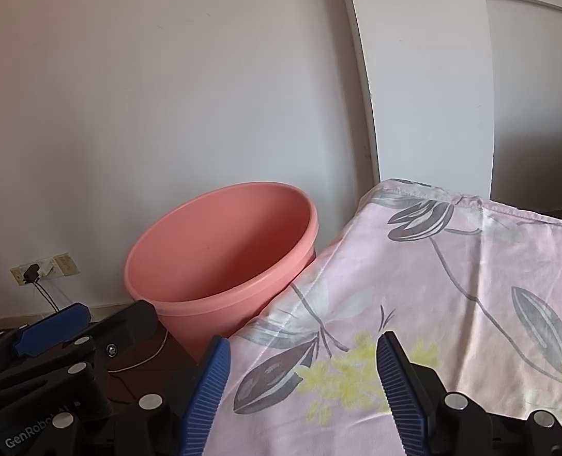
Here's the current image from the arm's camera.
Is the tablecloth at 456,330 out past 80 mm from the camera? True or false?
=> True
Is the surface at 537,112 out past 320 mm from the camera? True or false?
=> True
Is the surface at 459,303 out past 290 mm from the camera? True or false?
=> False
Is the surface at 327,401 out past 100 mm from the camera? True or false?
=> True
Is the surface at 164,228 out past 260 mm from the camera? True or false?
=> True
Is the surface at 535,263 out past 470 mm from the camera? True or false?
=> False
